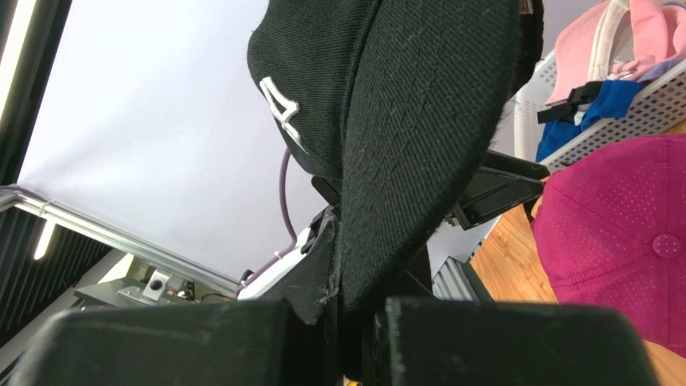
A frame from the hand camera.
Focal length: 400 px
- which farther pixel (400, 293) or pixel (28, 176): pixel (28, 176)
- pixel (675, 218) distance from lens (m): 0.253
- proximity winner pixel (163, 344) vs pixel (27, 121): pixel (163, 344)
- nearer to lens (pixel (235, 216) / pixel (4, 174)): pixel (235, 216)
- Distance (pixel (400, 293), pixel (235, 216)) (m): 0.866
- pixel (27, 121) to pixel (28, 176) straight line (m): 2.208
